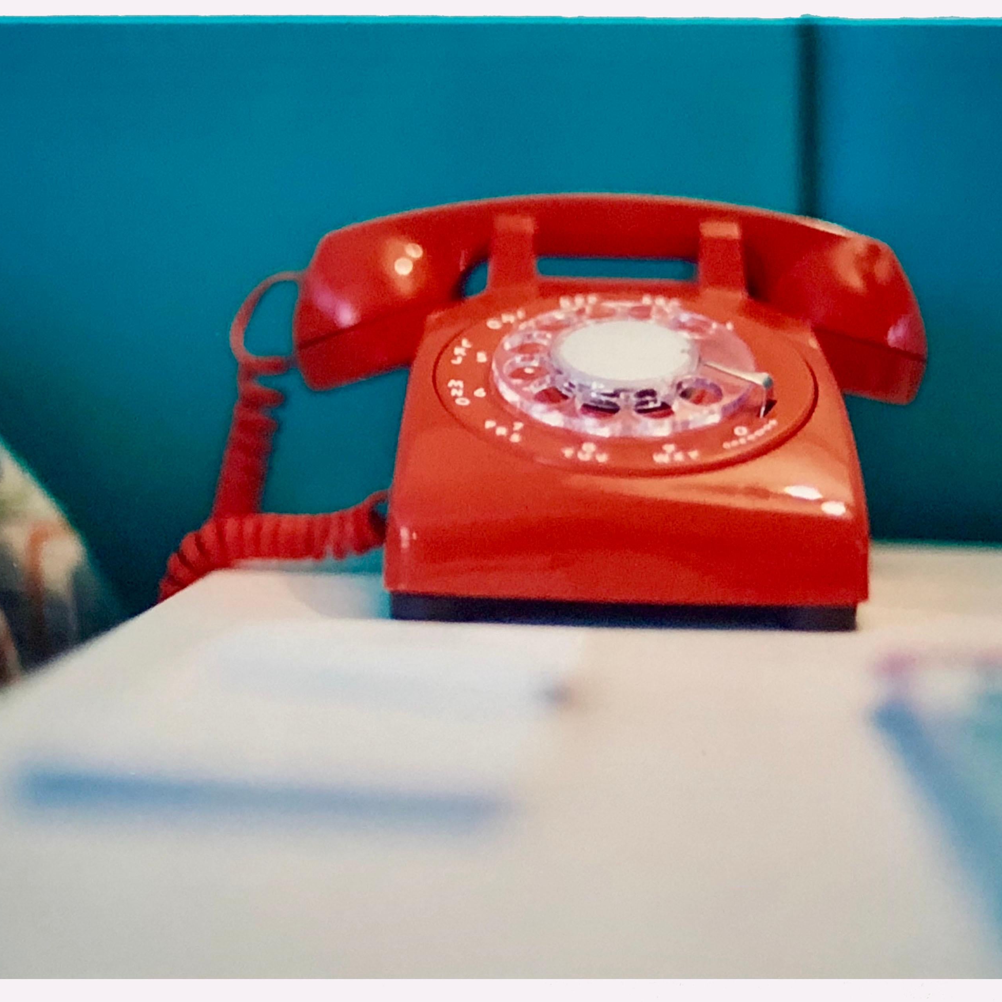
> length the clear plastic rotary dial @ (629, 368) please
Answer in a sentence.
The longest measurement of the clear plastic rotary dial @ (629, 368) is around 9.7cm.
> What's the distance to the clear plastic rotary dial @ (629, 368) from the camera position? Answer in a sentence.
From the lens, the clear plastic rotary dial @ (629, 368) is about 53.1cm away.
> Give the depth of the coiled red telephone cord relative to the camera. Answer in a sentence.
The photo places the coiled red telephone cord at a depth of 64.3cm.
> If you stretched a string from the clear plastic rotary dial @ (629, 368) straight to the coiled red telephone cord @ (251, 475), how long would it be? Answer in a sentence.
The distance separating the clear plastic rotary dial @ (629, 368) and the coiled red telephone cord @ (251, 475) is roughly 18.4cm.
